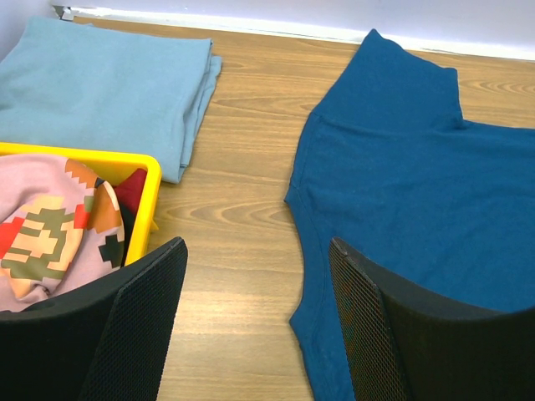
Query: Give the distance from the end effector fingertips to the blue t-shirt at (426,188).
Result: 0.344 meters
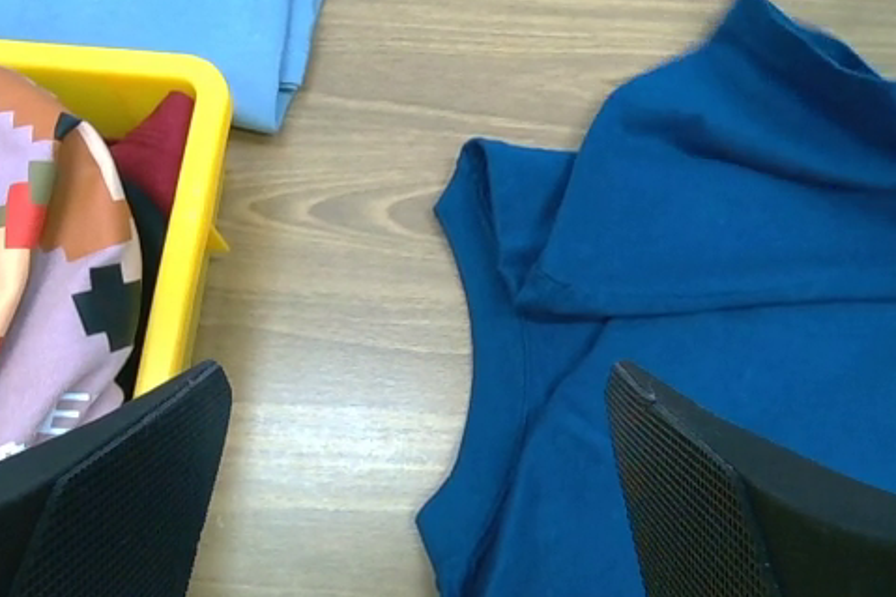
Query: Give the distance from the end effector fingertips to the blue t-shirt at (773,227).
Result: 0.246 meters
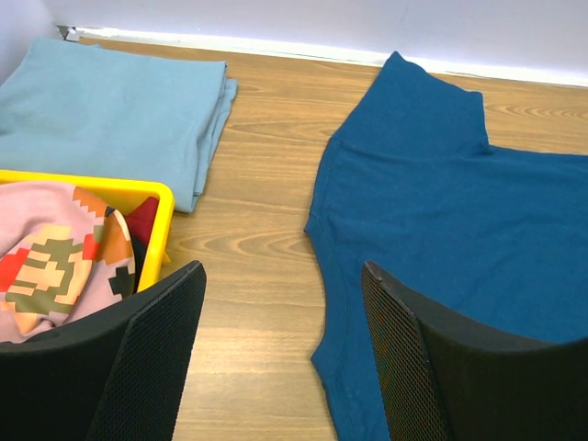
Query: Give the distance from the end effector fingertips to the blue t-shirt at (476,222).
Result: 0.370 meters
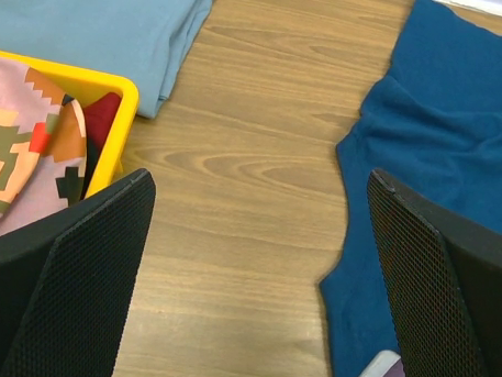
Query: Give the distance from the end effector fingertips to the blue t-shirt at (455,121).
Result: 0.398 meters
